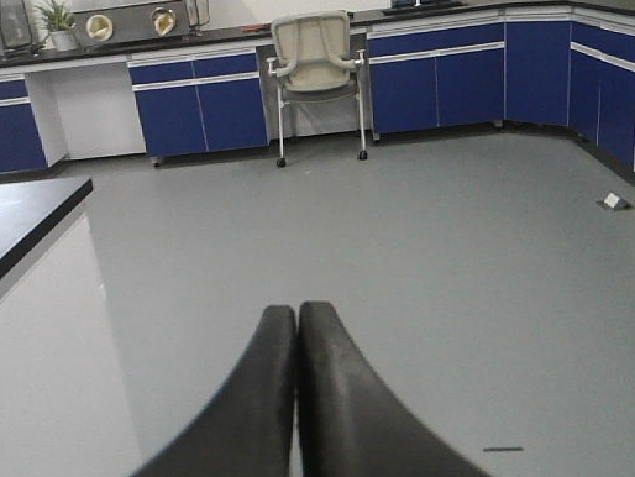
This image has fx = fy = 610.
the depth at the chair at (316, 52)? around 339.0 cm
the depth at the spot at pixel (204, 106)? around 374.0 cm
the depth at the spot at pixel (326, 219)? around 282.9 cm
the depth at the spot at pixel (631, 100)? around 269.2 cm
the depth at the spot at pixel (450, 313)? around 202.8 cm
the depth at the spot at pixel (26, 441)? around 94.1 cm
